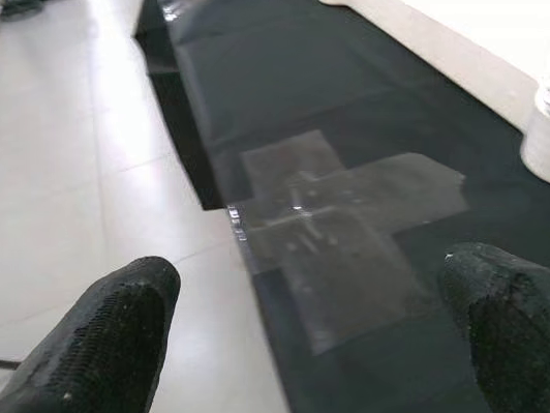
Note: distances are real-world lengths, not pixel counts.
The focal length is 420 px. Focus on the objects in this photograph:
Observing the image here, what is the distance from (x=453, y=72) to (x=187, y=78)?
0.263m

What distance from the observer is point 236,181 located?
313mm

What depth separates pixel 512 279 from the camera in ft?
0.241

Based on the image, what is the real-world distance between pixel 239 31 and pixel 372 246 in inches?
14.44

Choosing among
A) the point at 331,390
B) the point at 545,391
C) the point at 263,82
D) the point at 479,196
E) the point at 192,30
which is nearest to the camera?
the point at 545,391

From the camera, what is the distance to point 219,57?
47.0 cm

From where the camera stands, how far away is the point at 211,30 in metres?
0.525

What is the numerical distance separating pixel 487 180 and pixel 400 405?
163 mm

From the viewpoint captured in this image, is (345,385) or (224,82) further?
(224,82)

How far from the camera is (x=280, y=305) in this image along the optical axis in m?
0.227

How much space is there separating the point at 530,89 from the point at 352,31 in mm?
237

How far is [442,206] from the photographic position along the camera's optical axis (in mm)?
262

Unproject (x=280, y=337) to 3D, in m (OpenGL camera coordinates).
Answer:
(0.003, -0.068, -0.213)

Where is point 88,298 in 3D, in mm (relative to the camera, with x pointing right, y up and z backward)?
(-34, -17, -76)

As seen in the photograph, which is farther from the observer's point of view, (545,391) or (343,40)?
(343,40)

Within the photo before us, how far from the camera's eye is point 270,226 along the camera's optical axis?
0.272m

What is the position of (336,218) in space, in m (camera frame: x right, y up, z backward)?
(0.039, -0.008, -0.269)

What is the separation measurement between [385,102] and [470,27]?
3.34 inches

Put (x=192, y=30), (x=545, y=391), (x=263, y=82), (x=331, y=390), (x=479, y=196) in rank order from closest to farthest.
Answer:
(x=545, y=391)
(x=331, y=390)
(x=479, y=196)
(x=263, y=82)
(x=192, y=30)

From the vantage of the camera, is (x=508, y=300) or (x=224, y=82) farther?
(x=224, y=82)

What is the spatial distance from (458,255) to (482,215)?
0.179 meters

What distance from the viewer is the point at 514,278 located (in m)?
0.073

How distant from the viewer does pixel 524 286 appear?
0.071m
